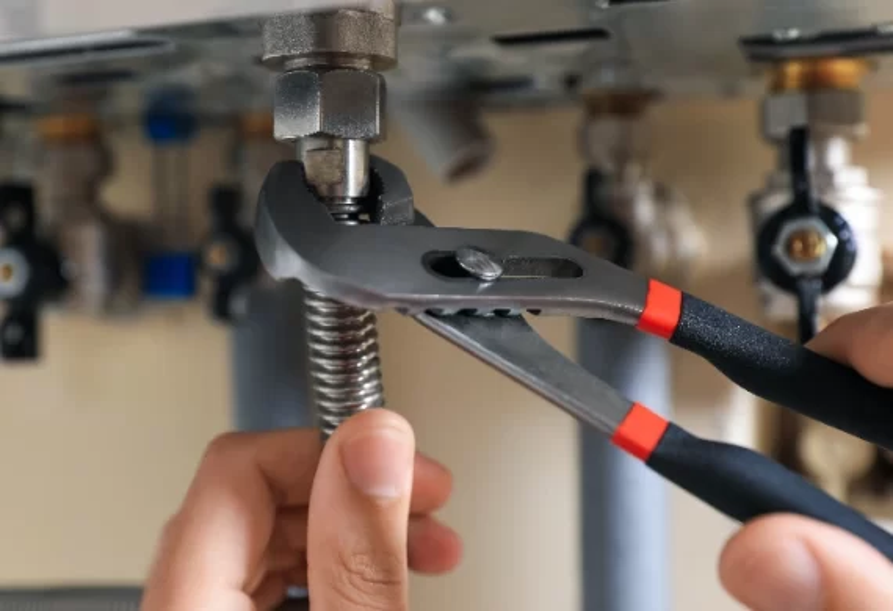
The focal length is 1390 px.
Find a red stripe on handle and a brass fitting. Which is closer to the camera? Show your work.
Red stripe on handle: at (661, 310), depth ≈ 33.2 cm
Brass fitting: at (818, 74), depth ≈ 41.7 cm
Compare the depths: 33.2 < 41.7
Closer: red stripe on handle
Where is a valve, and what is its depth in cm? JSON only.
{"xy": [806, 242], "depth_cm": 40.9}
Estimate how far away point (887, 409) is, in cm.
32.5
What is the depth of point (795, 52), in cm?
41.0
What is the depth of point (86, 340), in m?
0.58
